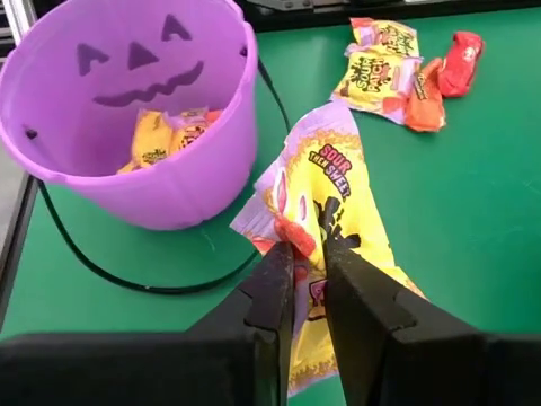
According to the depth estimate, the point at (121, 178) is 20.2 cm from the camera.
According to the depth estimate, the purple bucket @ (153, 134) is 35.0 cm from the camera.
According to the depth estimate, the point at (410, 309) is 6.6 cm from the camera.
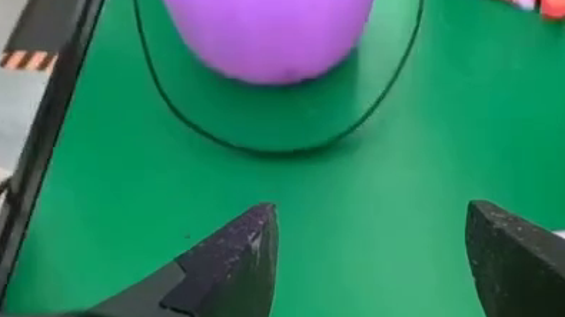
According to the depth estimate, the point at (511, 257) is 8.1 cm from the camera.
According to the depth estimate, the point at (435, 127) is 33.4 cm from the camera.
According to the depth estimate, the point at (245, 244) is 8.2 cm from the camera.
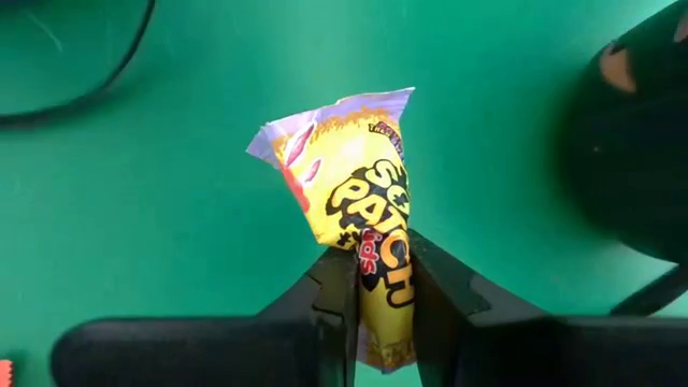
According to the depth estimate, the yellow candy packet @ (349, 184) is 9.2 cm from the camera.
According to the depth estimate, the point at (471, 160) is 22.3 cm from the camera.
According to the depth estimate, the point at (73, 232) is 17.2 cm from the camera.
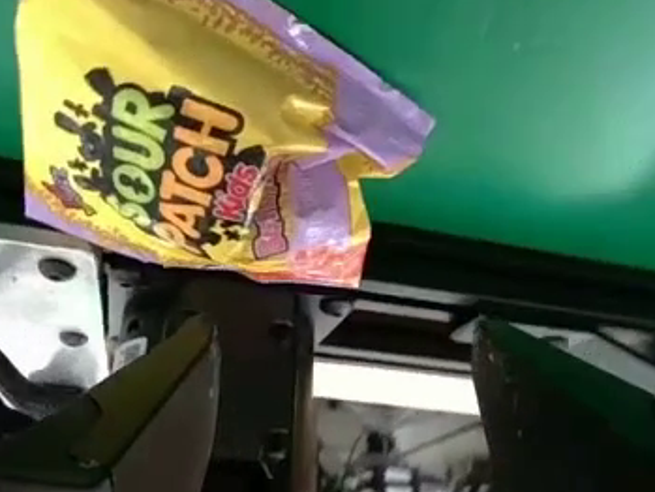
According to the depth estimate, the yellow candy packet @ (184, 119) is 10.0 cm from the camera.
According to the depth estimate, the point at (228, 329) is 13.6 cm from the camera.
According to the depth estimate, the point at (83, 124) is 10.5 cm from the camera.
